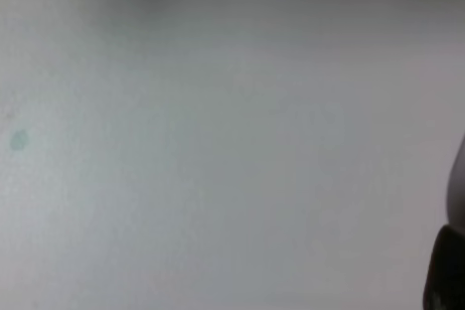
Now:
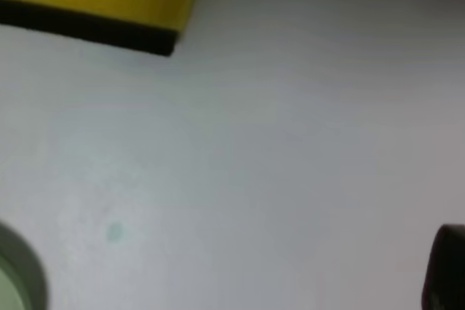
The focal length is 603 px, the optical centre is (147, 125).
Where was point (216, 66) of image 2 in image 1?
out of view
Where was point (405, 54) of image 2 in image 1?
out of view
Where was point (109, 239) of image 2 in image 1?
[12, 147]
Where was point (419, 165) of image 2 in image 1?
[329, 74]
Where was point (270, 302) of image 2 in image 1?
[177, 210]
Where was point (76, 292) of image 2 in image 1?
out of view
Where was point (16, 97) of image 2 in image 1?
out of view
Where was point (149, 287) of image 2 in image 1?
[54, 196]
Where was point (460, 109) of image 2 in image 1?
[373, 17]
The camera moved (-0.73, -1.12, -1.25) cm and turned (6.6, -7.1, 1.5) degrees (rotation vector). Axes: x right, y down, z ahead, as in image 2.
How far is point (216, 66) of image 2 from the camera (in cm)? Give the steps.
In image 1: out of view, so can't triangulate
Depth by eye ≈ 23.9 cm
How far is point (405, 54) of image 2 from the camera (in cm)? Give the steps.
In image 1: out of view, so can't triangulate
Depth by eye ≈ 22.9 cm
